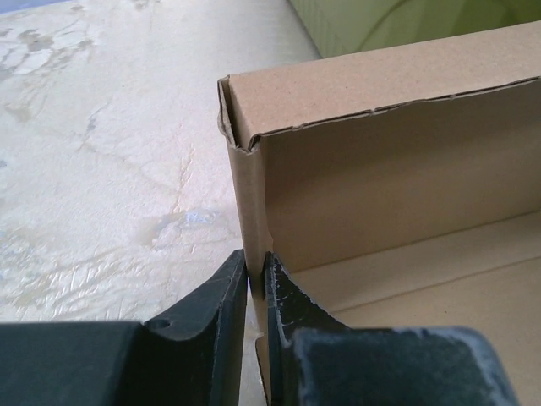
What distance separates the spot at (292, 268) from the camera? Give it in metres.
Roughly 0.192 metres.

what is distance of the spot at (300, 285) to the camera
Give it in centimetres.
Maybe 19.4 centimetres.

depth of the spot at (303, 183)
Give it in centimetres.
It's roughly 13.8 centimetres from the lens.

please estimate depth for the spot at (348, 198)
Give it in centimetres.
That's 15.5 centimetres.

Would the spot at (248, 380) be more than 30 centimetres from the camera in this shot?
no

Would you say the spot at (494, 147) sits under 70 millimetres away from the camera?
no

